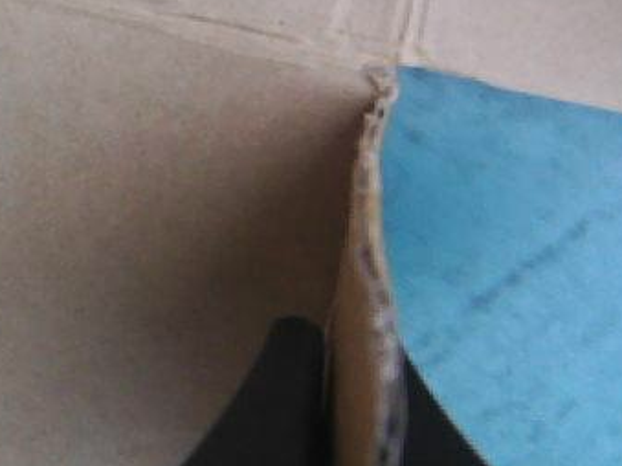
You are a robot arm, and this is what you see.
Between the spot at pixel 195,327 and the spot at pixel 270,406, the more distant from the lens is the spot at pixel 195,327.
In the real scene, the spot at pixel 617,437 and the spot at pixel 270,406 are separated by 98 millimeters, point to point.
A string stretched from the spot at pixel 195,327 to the spot at pixel 81,79 would measure 46 millimeters.
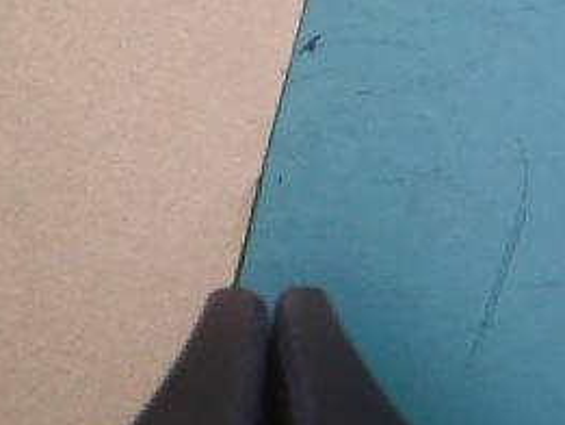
In the real scene, the spot at pixel 323,348 and the spot at pixel 557,233 are separated by 146 millimeters, point to point.
A string stretched from the spot at pixel 470,107 to the spot at pixel 388,35 would measure 25 millimeters.
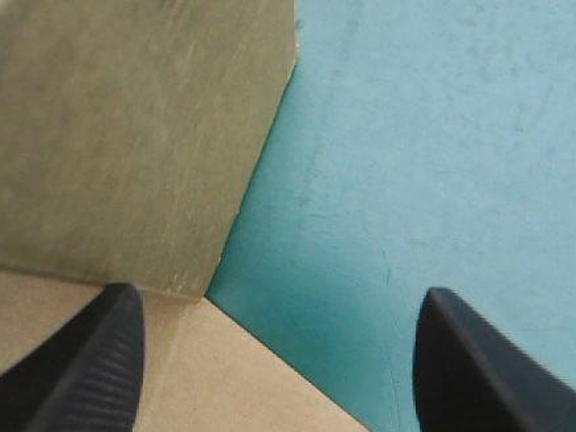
In the real scene, the spot at pixel 567,196 and the spot at pixel 264,161 are separated by 114 millimeters, point to point.
A string stretched from the spot at pixel 280,302 to the spot at pixel 69,394 would measure 163 millimeters.
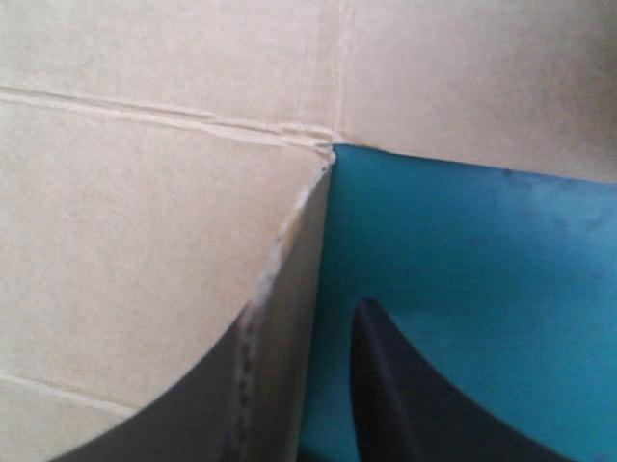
In the real scene, the spot at pixel 542,325 and the spot at pixel 212,223 are separated by 99 millimeters, point to point.
A string stretched from the spot at pixel 334,158 to the spot at pixel 281,356 would measure 55 millimeters.
